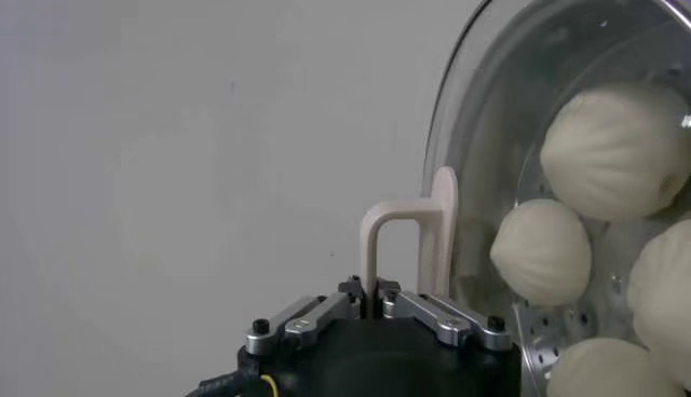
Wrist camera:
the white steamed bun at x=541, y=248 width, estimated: 6.4 cm
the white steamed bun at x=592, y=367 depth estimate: 19.1 cm
